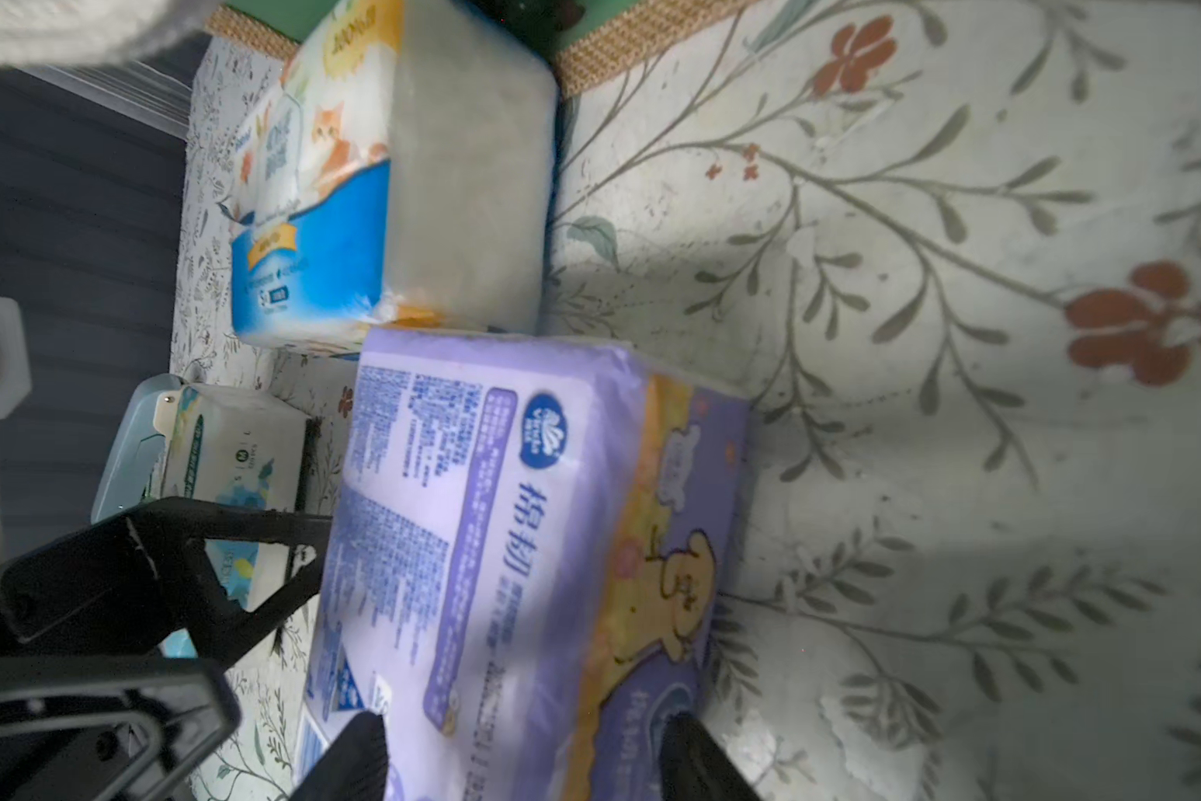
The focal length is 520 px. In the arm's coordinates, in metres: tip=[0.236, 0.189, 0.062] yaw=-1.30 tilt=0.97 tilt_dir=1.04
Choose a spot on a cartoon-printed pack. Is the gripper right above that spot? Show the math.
Cartoon-printed pack: at (528, 541)
Going straight down, the gripper lands at: (532, 742)
Offset right in the picture: about 0.004 m
Offset up in the picture: about 0.034 m
Picture right, in the arm's axes = (cos(yaw), sin(yaw)) = (cos(-1.30), sin(-1.30)) = (0.267, -0.964)
Picture up, in the arm's axes = (-sin(yaw), cos(yaw)) = (0.964, 0.267)
Move = offset right * picture right + offset up * picture up = 0.004 * (0.267, -0.964) + 0.034 * (0.964, 0.267) = (0.034, 0.005) m
Target = tip + move = (0.236, 0.189) + (0.034, 0.005) = (0.270, 0.194) m
Distance to move = sqrt(0.034^2 + 0.005^2) = 0.034 m
Lined up (within 0.02 m)? 0.034 >= 0.02, so no
